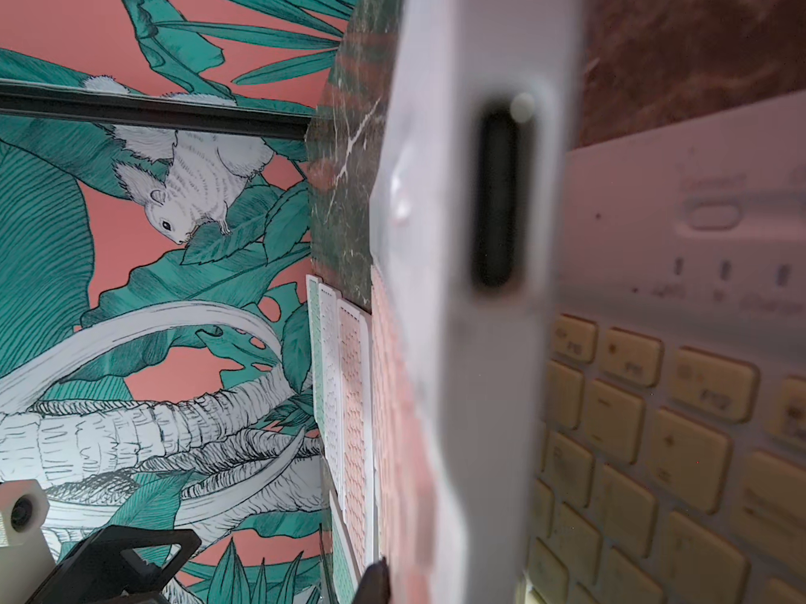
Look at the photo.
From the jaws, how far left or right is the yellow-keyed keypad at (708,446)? Right 5.4cm
